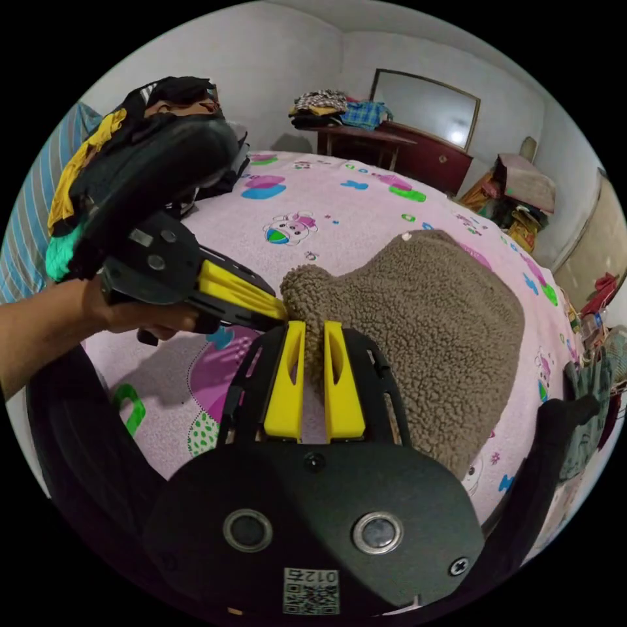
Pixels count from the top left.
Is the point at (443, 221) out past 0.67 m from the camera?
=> No
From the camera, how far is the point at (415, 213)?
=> ~42.5 cm
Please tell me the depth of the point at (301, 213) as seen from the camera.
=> ~39.5 cm
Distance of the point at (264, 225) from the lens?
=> ~37.5 cm
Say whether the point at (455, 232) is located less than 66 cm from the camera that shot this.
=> Yes
